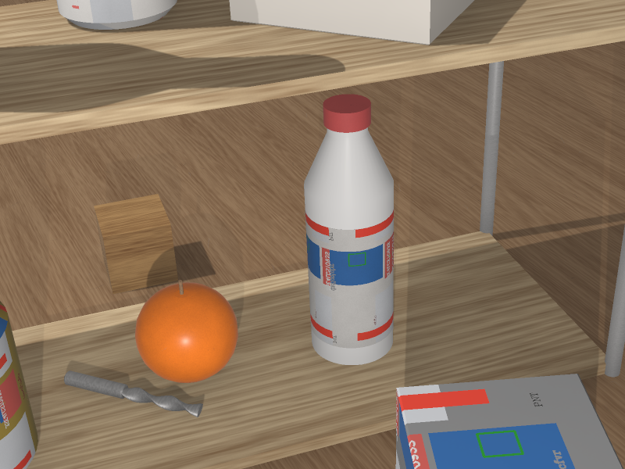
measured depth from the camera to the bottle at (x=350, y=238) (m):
0.622
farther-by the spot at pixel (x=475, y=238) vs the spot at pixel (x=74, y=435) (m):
0.186
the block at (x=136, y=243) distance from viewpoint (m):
0.763
